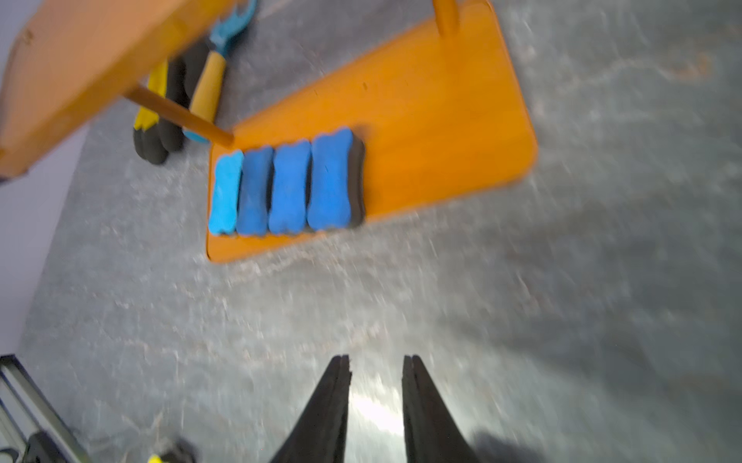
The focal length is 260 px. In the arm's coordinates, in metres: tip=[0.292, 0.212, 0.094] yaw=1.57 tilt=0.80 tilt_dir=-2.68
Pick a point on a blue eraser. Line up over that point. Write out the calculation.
Blue eraser: pixel (222, 219)
Going straight down, the gripper lands at: (426, 338)
Offset right in the image ≈ -0.169 m
Offset up in the image ≈ 0.083 m
Image right, in the arm's axes = (cos(yaw), sin(yaw)) = (cos(1.57), sin(1.57)) = (0.001, 1.000)
Image up, in the arm's axes = (-sin(yaw), cos(yaw)) = (-1.000, 0.001)
Move = offset right · image right + offset up · image up = -0.169 · (0.001, 1.000) + 0.083 · (-1.000, 0.001) = (-0.083, -0.169) m
New position = tip + move = (0.292, 0.212) + (-0.083, -0.169) = (0.209, 0.043) m
Length of the move = √((-0.083)² + (-0.169)²) = 0.188 m
Already lined up (within 0.02 m)? 0.188 ≥ 0.02, so no
